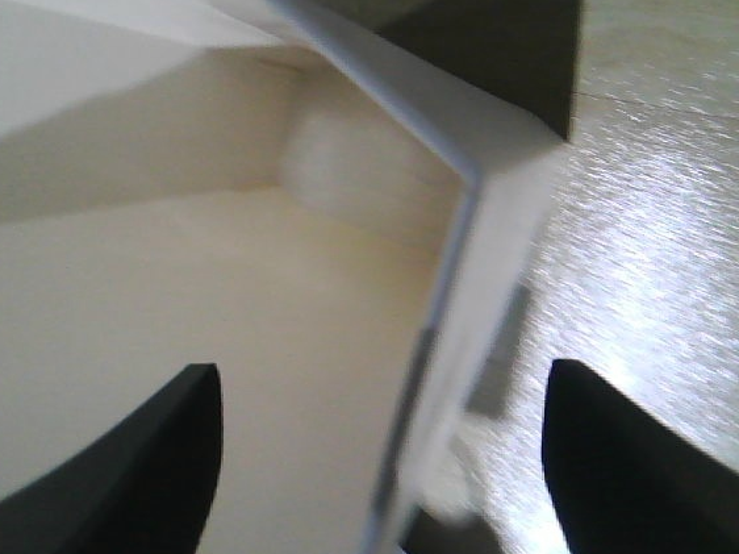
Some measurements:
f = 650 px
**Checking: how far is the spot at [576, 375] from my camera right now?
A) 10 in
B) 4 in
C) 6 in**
B

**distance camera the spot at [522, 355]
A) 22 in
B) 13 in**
A

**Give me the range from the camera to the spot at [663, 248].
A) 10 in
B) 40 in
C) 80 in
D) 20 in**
D

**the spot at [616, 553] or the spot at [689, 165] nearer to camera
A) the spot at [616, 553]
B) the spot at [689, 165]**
A

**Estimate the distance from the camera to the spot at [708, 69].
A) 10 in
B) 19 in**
B

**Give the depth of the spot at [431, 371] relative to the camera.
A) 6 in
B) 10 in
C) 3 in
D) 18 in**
A

